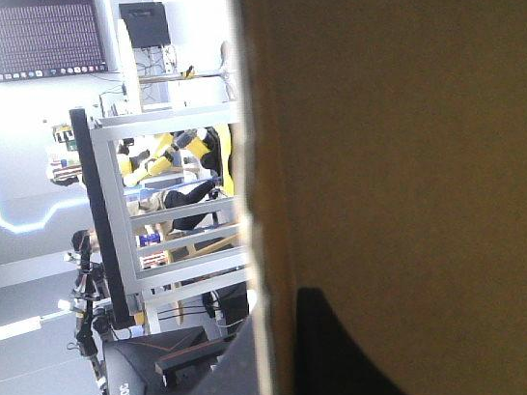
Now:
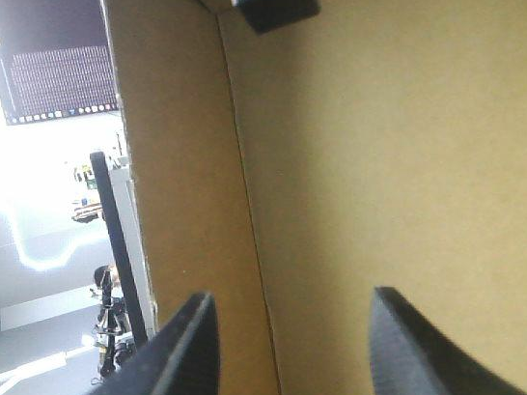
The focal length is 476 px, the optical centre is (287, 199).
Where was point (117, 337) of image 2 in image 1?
[95, 302]
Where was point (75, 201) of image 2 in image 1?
[54, 162]
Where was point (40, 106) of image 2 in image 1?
[19, 64]
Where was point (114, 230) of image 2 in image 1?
[94, 194]
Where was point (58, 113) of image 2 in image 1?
[39, 72]
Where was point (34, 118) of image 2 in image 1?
[13, 76]
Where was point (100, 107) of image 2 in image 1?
[83, 69]
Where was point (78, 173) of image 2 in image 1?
[58, 133]
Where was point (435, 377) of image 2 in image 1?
on the gripper
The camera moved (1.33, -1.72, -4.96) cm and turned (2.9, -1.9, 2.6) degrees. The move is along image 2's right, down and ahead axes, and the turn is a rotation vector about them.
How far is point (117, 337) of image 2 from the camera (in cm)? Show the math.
In image 1: (95, 302)
Lens distortion: small
Corrected for the turn = (95, 302) rotated by (-2.9, 1.9, -2.6) degrees = (116, 334)
Disparity in y = 334 - 337 = -3 px, too small to triangulate
Depth ≈ 178.7 cm
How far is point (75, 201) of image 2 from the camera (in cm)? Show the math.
In image 1: (54, 162)
Lens distortion: small
Corrected for the turn = (54, 162) rotated by (-2.9, 1.9, -2.6) degrees = (73, 197)
Disparity in y = 197 - 201 = -4 px, too small to triangulate
Depth ≈ 219.1 cm
